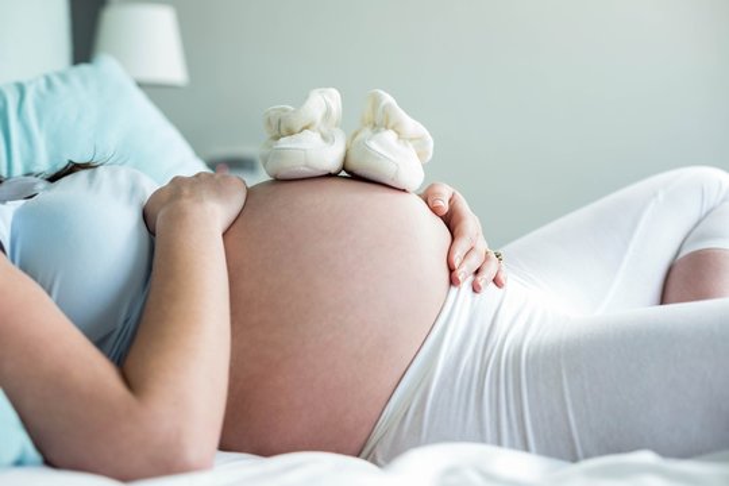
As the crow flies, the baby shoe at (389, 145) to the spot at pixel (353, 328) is 8.5 in.
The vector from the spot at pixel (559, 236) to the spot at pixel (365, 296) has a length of 16.8 in.
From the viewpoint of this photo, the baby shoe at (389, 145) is 49.5 in away.
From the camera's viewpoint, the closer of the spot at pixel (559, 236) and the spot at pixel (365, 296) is the spot at pixel (365, 296).
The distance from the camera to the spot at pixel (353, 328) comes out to 44.3 in.
